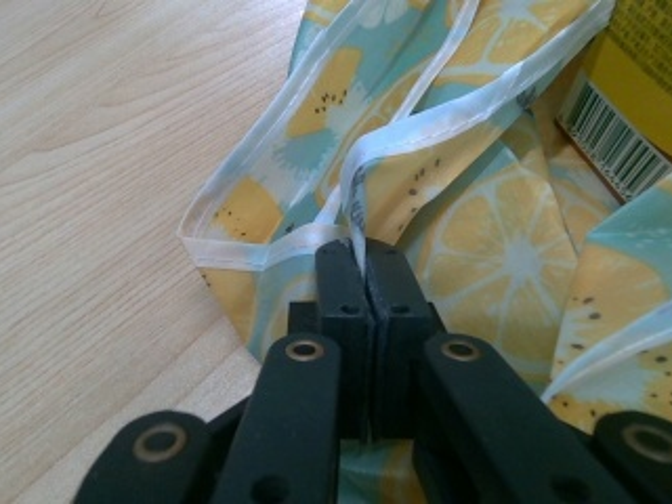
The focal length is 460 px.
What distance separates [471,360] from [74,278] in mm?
124

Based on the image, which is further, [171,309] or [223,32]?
[223,32]

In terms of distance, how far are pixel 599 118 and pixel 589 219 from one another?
28 millimetres

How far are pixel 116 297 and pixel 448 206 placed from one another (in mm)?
100

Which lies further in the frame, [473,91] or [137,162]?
[137,162]

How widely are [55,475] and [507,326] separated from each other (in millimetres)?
118

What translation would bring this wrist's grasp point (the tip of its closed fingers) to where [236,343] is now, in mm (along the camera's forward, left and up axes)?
(8, 30, -17)

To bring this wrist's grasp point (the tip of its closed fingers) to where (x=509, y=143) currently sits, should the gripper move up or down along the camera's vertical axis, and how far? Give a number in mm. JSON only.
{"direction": "up", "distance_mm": 34}

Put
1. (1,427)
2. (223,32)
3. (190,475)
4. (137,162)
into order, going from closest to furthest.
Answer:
(190,475)
(1,427)
(137,162)
(223,32)

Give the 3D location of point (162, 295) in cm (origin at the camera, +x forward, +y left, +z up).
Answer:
(13.4, 5.2, -1.3)

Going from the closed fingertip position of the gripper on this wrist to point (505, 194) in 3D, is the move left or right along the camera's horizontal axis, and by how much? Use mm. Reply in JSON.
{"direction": "right", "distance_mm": 35}

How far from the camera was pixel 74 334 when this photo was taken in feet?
0.429

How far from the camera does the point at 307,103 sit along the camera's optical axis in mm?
126

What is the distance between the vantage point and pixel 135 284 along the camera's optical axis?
0.136m

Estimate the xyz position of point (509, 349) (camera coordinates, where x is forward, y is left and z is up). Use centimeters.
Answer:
(9.7, -3.6, -2.0)

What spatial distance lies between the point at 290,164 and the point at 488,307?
0.215ft

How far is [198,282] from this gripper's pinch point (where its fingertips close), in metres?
0.047

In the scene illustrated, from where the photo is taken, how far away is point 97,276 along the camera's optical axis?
13.9 centimetres

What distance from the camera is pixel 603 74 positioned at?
0.119m

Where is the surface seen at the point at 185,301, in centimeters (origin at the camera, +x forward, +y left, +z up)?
(13.3, 4.5, -1.5)

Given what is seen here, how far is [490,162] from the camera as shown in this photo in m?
0.110

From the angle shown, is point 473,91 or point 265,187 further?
point 265,187

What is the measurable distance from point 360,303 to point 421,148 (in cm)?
4.0

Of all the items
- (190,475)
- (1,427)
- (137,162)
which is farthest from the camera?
(137,162)

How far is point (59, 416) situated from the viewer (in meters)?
0.121

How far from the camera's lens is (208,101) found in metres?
0.167

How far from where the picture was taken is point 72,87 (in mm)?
178
